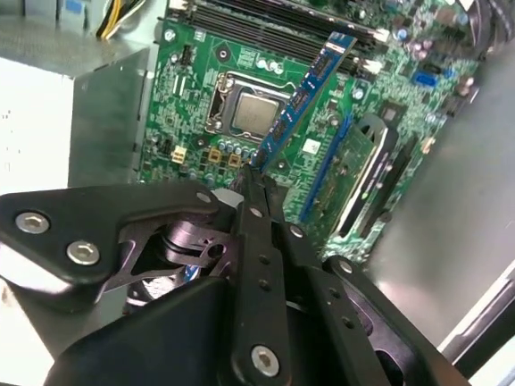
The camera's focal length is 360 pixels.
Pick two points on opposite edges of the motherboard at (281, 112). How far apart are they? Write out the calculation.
Actual size ≈ 24.4 cm
Edge pixels: (153, 92), (436, 137)
Apparent size = sqrt((436 - 153)^2 + (137 - 92)^2) = 287 px
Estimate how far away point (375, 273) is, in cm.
35.1
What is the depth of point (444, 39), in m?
0.258
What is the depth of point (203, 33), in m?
0.269
